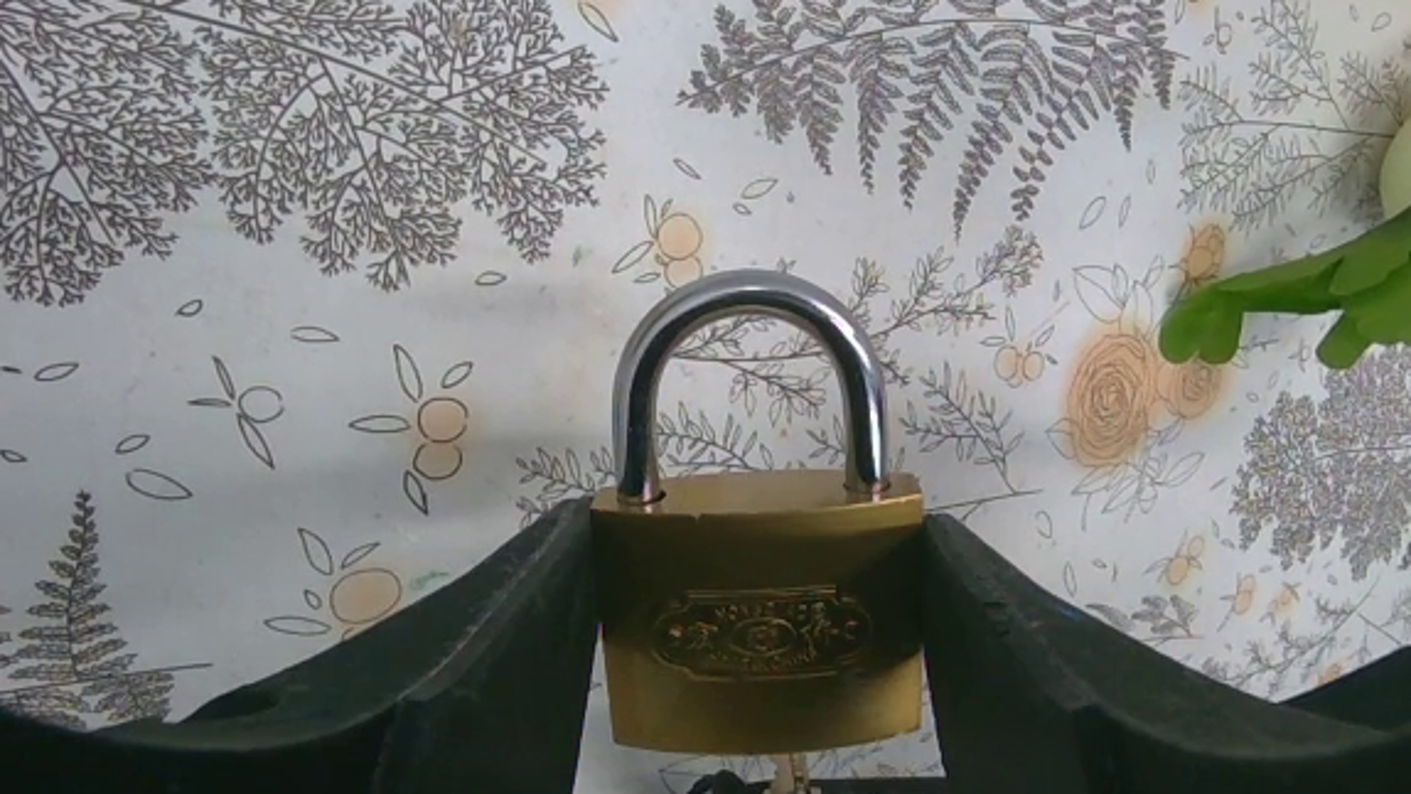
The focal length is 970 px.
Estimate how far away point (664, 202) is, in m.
0.199
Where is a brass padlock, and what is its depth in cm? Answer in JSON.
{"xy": [755, 591], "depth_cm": 13.5}
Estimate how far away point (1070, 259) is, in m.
0.267
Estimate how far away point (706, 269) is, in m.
0.208
